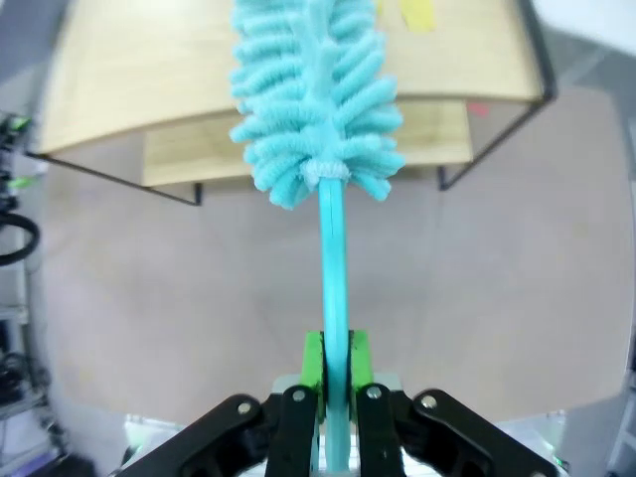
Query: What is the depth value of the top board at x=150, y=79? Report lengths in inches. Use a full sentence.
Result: Seen from the camera, the top board at x=150, y=79 lies at a depth of 9.7 in.
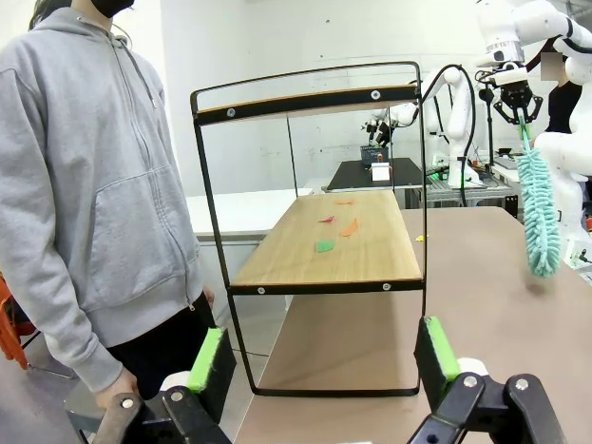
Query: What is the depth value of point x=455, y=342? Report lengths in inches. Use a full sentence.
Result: Seen from the camera, point x=455, y=342 lies at a depth of 17.1 in.
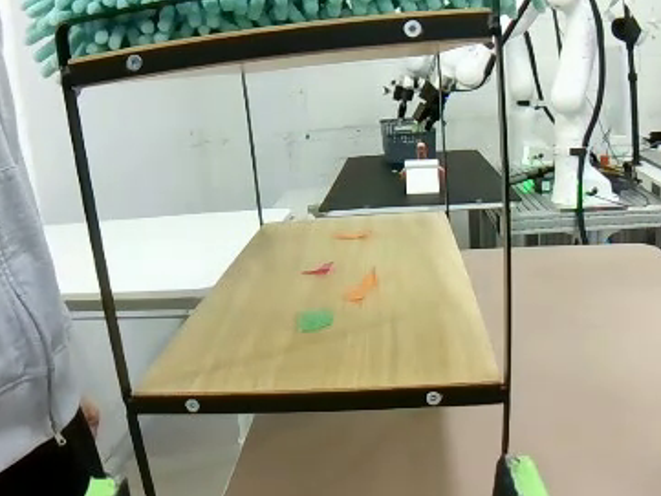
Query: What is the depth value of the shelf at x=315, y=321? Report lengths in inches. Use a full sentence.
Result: Seen from the camera, the shelf at x=315, y=321 lies at a depth of 16.7 in.
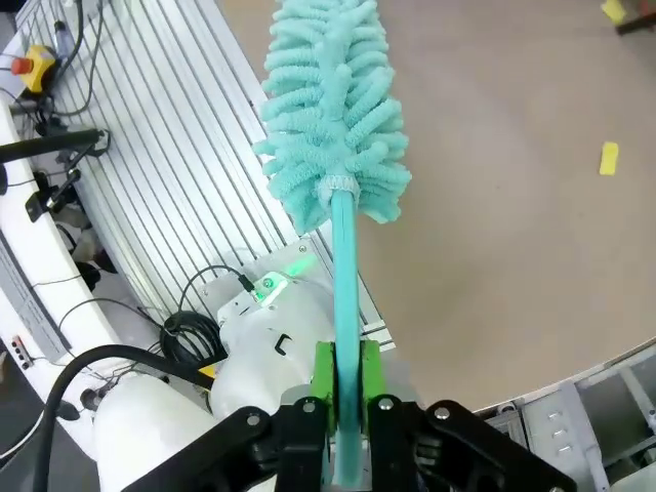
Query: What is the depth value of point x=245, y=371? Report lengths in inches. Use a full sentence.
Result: Seen from the camera, point x=245, y=371 lies at a depth of 15.7 in.
